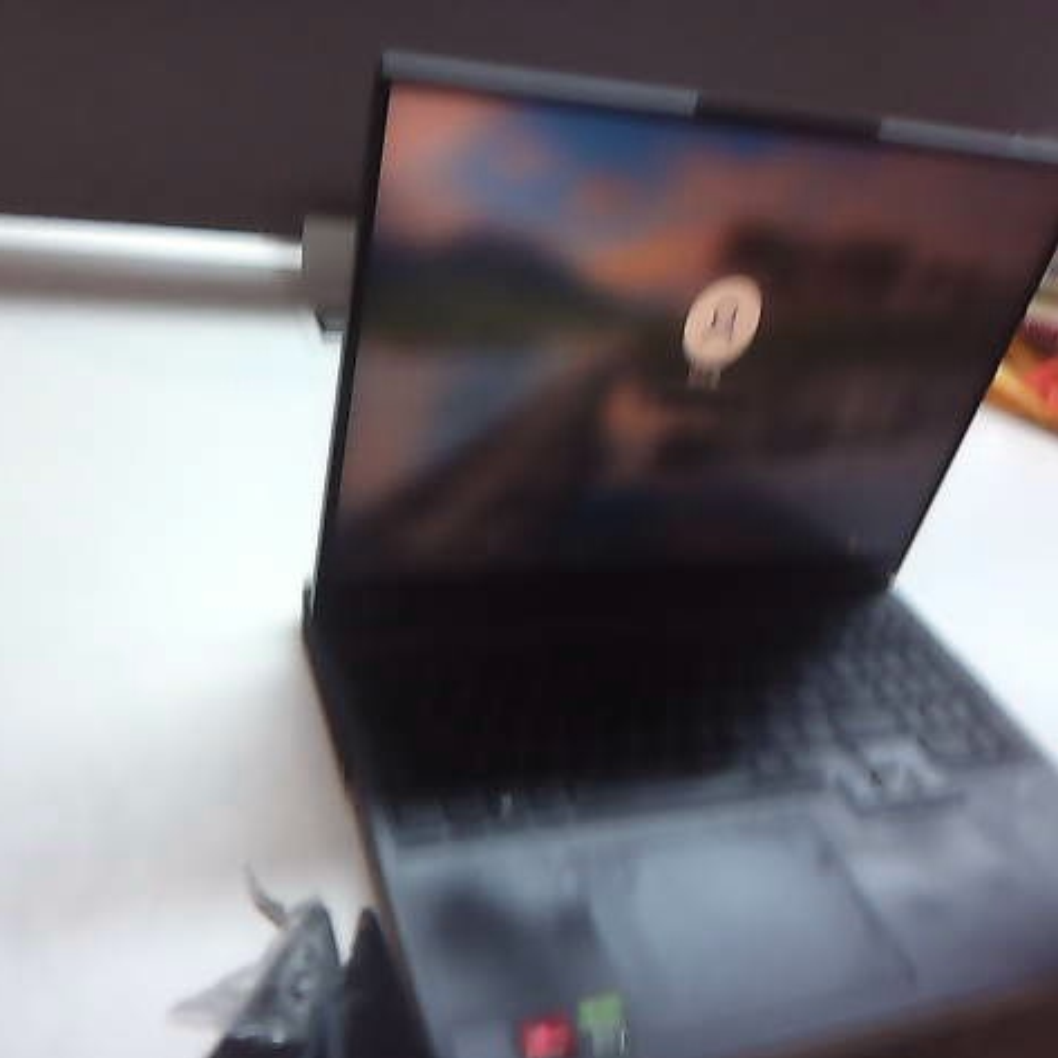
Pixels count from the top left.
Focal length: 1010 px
1. is the touchpad less than 11 cm across
Return JSON.
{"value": true}
2. Hey, how would you shift the laptop seen at (696, 810) so it ends up where the touchpad seen at (732, 918) is? Use the camera's left/right, up/down and forward/back. In cm, please. Count right and down and forward as positive. Return JSON.
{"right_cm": 0.3, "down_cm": 3.1, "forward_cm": -4.1}
